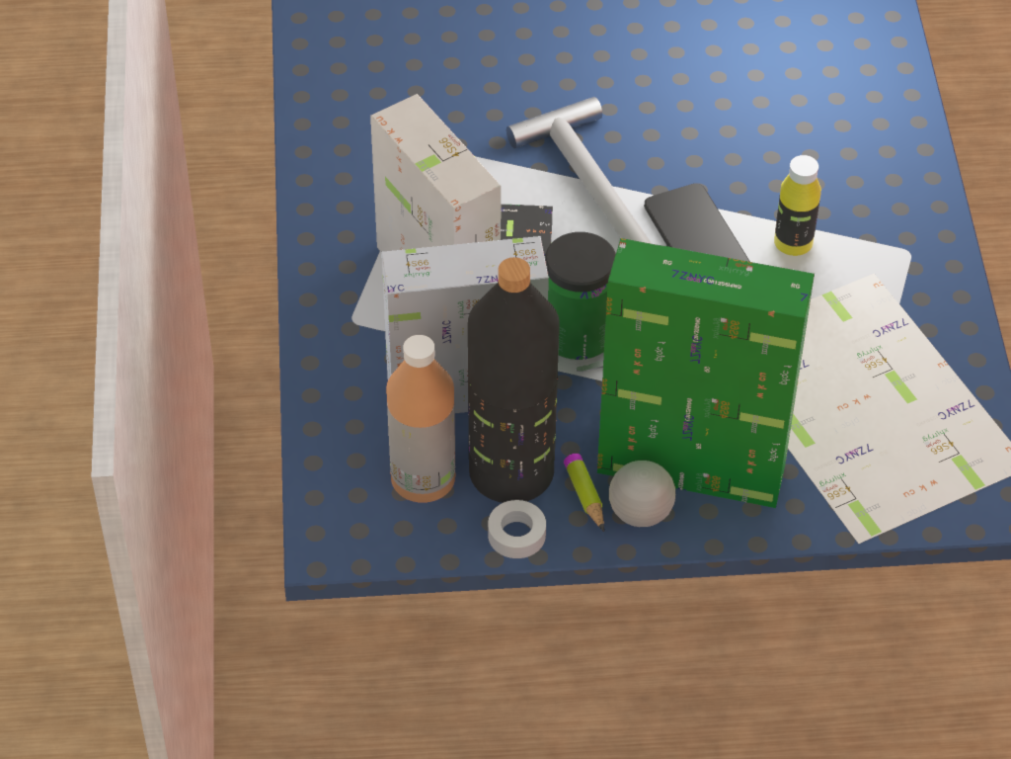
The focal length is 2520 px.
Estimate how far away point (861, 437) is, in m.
2.618
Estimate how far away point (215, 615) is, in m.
3.544
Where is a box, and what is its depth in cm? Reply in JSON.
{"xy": [428, 183], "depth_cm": 256.3}
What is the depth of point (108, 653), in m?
3.503
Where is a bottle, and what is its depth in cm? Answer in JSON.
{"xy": [421, 424], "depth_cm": 246.2}
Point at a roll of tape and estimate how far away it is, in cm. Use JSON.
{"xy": [516, 543], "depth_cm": 250.9}
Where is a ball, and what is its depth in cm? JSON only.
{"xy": [642, 493], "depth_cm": 249.7}
